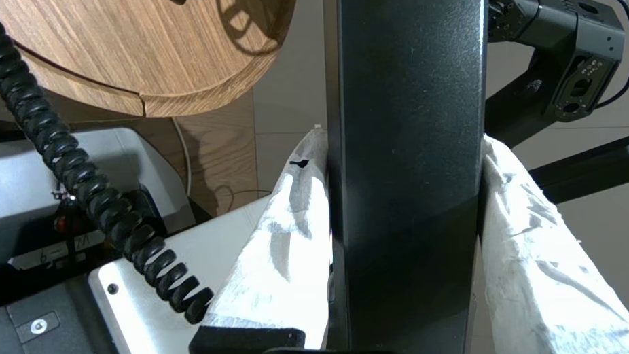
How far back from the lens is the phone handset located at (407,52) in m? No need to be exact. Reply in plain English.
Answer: That's 0.11 m.
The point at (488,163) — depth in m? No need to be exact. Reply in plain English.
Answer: Depth: 0.12 m.
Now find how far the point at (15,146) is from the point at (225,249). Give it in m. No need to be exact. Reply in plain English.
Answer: 0.38 m or so.
